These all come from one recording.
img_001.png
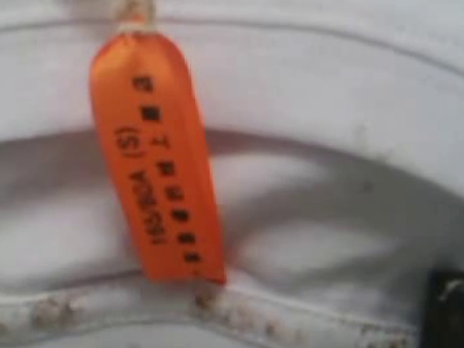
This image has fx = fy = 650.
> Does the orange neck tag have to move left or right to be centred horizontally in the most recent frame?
right
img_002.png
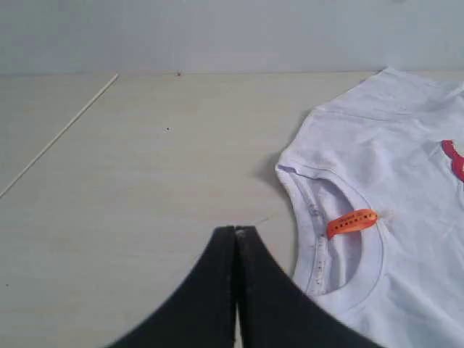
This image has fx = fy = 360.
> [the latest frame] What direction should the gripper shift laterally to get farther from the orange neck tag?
left
